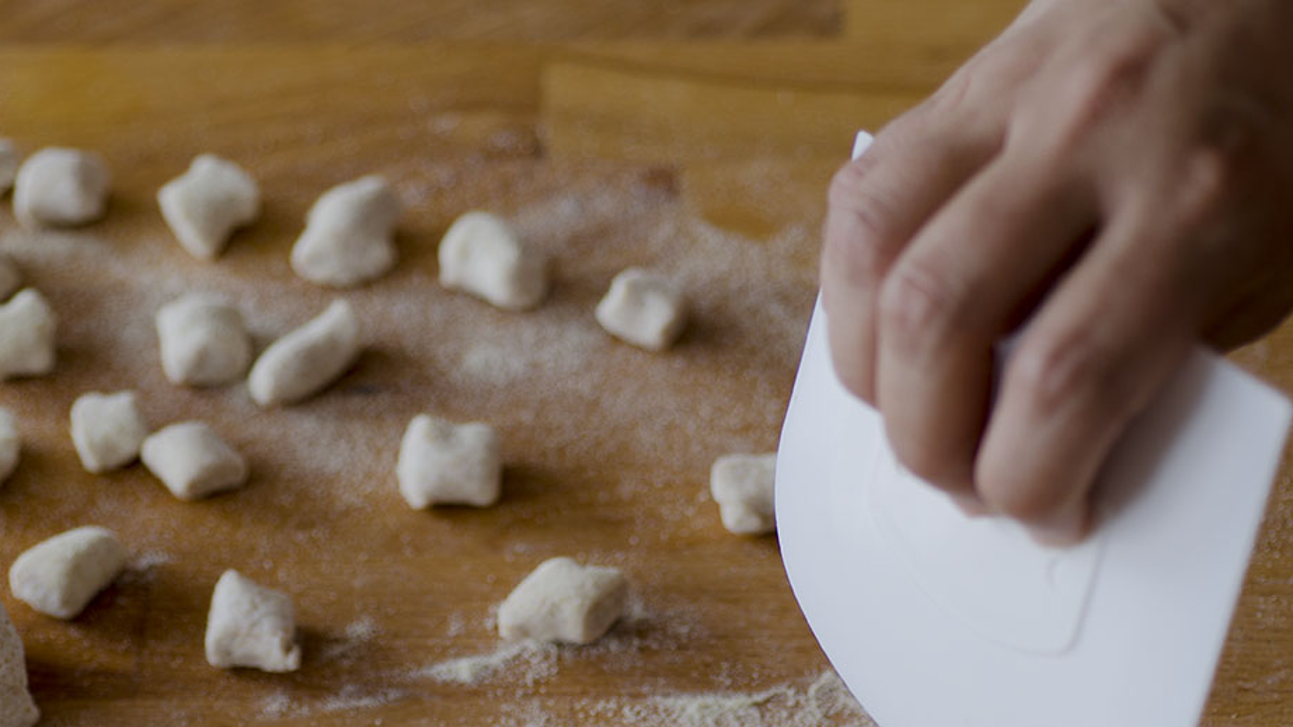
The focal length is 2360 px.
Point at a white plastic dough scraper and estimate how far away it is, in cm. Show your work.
Location: (1018, 607)
Opposite edges: (791, 581), (1236, 602)
Size in pixels = √((1236 − 791)² + (602 − 581)²) = 445 px
Actual size ≈ 8.8 cm
Distance from the camera = focal length × actual size / size in pixels = 2360 × 8.8 / 445 = 46.7 cm
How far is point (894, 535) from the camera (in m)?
0.487
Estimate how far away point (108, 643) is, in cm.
61.3
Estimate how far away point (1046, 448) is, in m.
0.419
